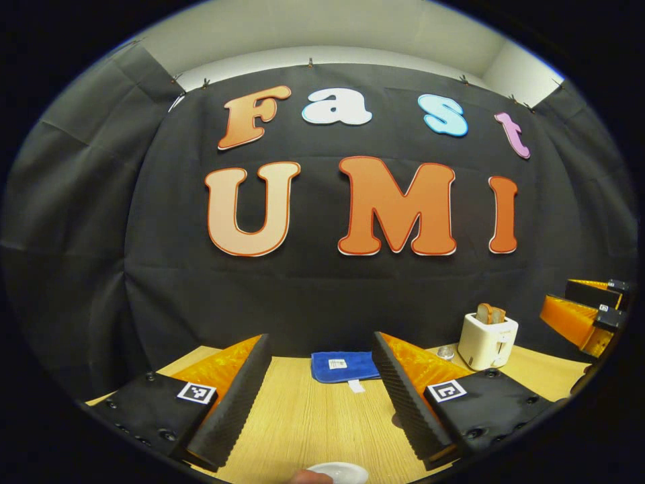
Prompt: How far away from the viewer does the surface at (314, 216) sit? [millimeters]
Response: 598

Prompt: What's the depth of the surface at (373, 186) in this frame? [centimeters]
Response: 57.6

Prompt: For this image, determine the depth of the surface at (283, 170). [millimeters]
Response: 605

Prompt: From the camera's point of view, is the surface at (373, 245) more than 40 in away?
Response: no

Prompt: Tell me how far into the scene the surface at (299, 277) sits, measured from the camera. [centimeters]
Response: 60.2

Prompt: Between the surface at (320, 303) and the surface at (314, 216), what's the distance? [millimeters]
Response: 284

